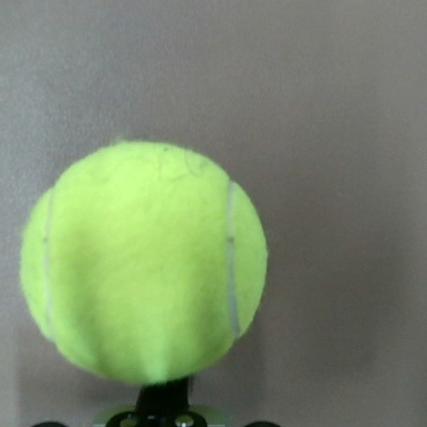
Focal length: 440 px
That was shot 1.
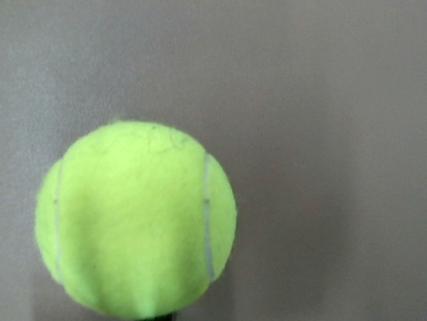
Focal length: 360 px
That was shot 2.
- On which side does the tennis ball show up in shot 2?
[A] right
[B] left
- [B] left
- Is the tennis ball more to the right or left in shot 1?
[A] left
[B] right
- [A] left
